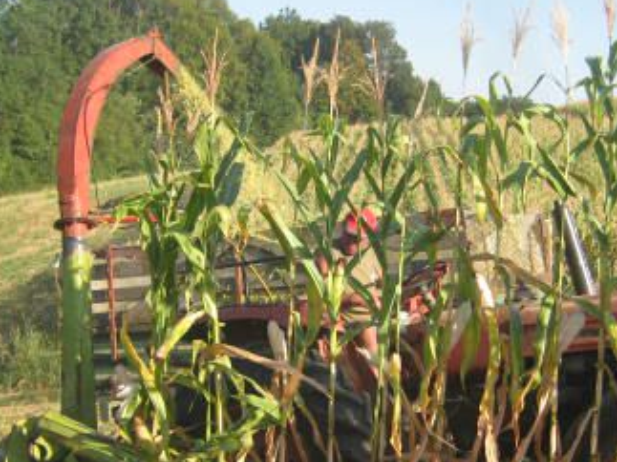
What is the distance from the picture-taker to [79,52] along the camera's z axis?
238 feet

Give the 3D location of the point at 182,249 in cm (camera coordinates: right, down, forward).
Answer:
(-46, 7, 466)

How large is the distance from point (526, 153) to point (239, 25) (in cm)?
6417

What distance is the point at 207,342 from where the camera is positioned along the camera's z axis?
16.8 feet

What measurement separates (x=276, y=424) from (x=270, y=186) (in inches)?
385

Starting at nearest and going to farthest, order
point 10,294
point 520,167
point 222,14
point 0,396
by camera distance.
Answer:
1. point 520,167
2. point 0,396
3. point 10,294
4. point 222,14

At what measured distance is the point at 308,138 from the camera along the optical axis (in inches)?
194

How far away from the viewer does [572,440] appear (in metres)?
4.74

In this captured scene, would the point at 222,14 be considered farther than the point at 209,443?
Yes

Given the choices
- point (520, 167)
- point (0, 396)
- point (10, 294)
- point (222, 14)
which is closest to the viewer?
point (520, 167)

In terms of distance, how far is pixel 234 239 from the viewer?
17.8 ft

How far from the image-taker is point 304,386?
16.2 ft

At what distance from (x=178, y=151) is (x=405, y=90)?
110 centimetres

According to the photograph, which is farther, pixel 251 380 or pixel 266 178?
pixel 266 178

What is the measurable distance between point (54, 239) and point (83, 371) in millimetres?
23008

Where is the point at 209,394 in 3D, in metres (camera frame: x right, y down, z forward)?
(-0.37, 0.61, 4.73)

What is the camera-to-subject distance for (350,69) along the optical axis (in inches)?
213

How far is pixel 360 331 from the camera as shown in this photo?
464 centimetres

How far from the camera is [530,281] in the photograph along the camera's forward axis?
429cm

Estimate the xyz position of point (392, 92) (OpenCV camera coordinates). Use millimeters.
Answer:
(381, -627, 5701)

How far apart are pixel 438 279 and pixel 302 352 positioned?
84 cm

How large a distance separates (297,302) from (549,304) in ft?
4.11

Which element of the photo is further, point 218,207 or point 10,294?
point 10,294
